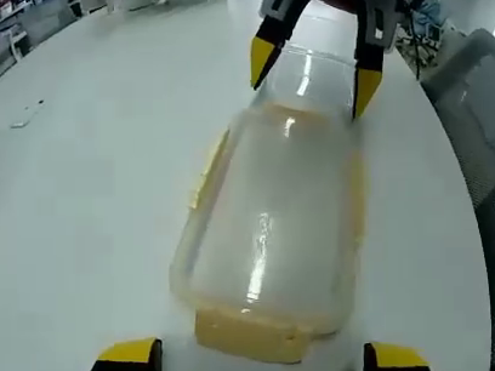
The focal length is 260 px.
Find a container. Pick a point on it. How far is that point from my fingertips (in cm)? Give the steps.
Where the fingertips would meet: at (261, 324), depth ≈ 12.4 cm
Container: at (265, 263), depth ≈ 16.1 cm
Ahead = object depth - fingertip depth = 16.1 - 12.4 = 3.7 cm
Right of the fingertips ≈ 0.2 cm
Down from the fingertips ≈ -2.6 cm
Distance = √(ahead² + right² + down²) = √(3.7² + 0.2² + (-2.6)²) = 4.5 cm
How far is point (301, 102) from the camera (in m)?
0.251
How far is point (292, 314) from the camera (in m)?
0.146
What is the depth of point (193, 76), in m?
0.269
